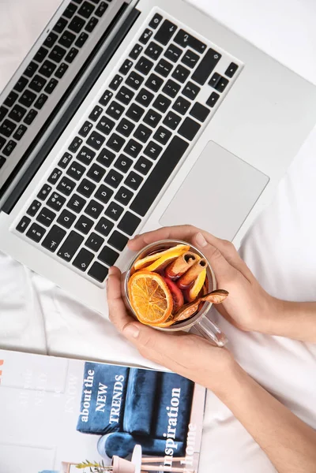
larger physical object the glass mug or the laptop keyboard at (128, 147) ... The laptop keyboard
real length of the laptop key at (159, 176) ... 9 cm
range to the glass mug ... 67 cm
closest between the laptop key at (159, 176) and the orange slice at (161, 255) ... The orange slice
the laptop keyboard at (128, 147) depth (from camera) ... 81 cm
